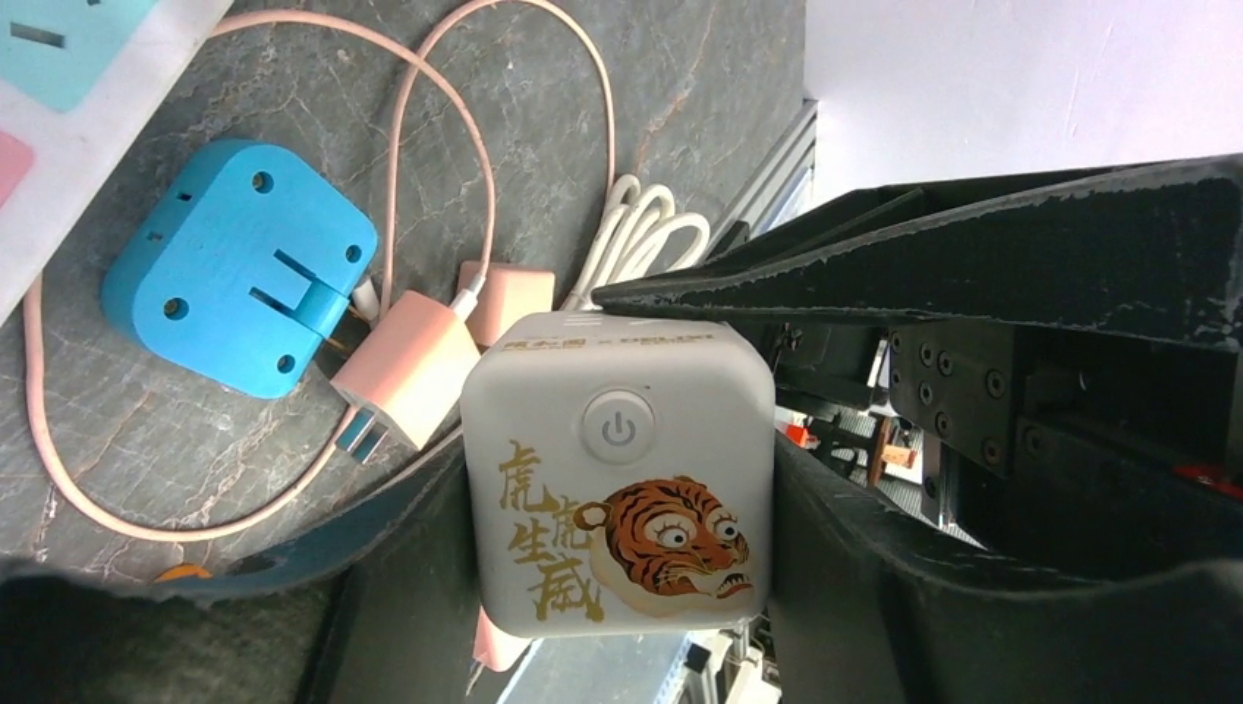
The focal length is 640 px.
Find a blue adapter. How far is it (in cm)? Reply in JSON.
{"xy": [239, 267], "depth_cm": 17.1}
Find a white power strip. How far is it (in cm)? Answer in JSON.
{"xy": [62, 147], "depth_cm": 12.1}
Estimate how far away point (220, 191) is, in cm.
16.1
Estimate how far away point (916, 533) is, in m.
0.084
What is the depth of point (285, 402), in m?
0.211
